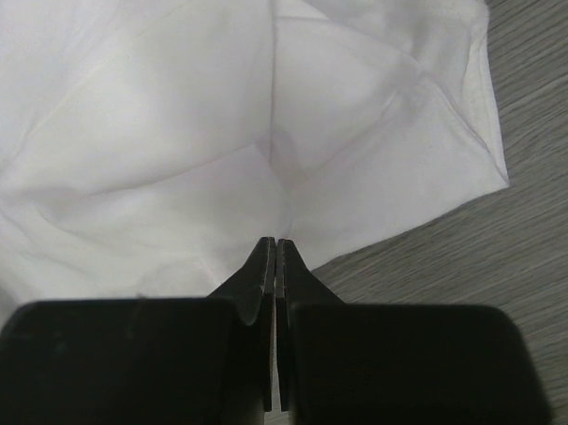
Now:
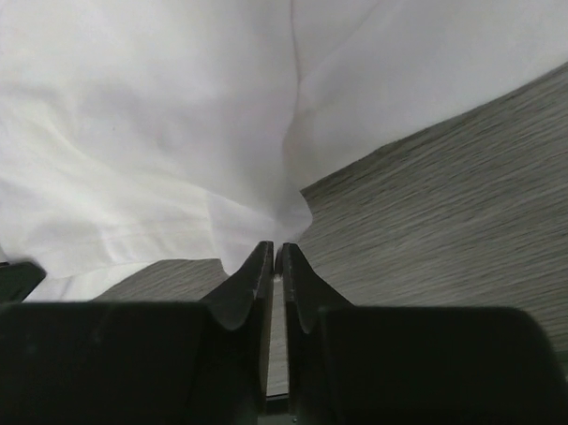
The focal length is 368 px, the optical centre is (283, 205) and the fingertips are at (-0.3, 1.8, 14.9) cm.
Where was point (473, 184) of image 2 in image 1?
[408, 290]
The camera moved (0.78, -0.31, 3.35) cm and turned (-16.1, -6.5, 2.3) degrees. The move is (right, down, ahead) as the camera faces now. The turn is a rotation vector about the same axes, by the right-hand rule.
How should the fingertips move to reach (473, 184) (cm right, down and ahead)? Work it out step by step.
In image 1: (408, 290)
Lens distortion: small, but there's too little parallax to triangulate reliably
Estimated depth ≈ 14.2 cm
Right of the camera = (x - centre x) × depth / focal length = (473 - 283) × 14.2 / 368 = 7.3 cm
Down from the camera = (y - centre y) × depth / focal length = (184 - 205) × 14.2 / 368 = -0.8 cm
From the fingertips = (right, down, depth) - fingertips = (7.3, -0.8, 14.2) - (-0.3, 1.8, 14.9) = (7.6, -2.6, -0.7) cm
Between the fingers? no
